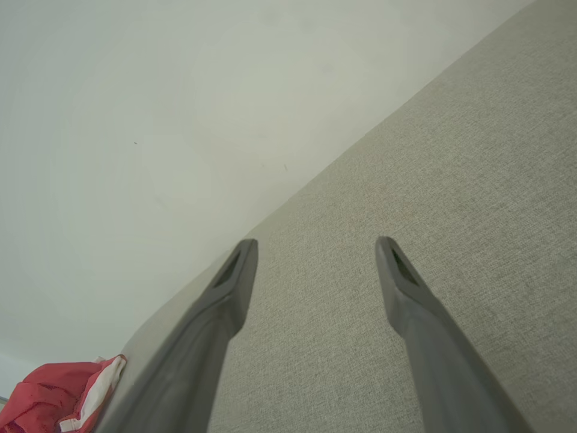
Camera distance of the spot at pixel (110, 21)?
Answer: 557 mm
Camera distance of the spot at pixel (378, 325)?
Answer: 196 mm
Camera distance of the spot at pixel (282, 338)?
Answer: 258 mm
